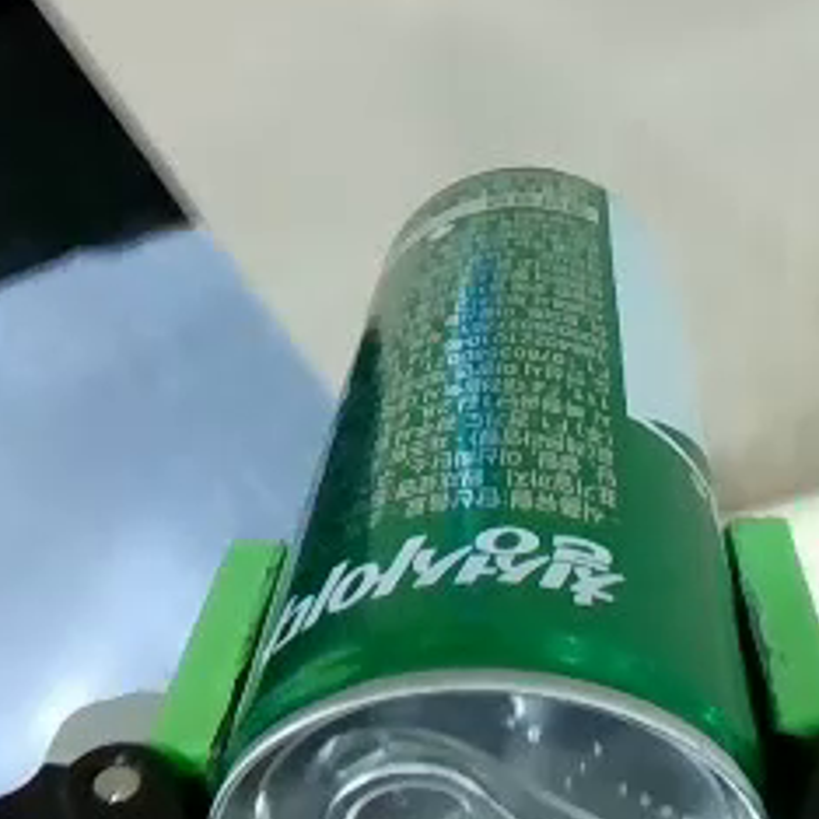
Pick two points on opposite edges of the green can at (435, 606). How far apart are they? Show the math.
Actual size ≈ 4.6 cm
Opposite edges: (261, 623), (728, 579)
Size in pixels = sqrt((728 - 261)^2 + (623 - 579)^2) = 469 px
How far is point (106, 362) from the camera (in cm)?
166.1
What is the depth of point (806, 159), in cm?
39.9
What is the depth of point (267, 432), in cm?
165.7
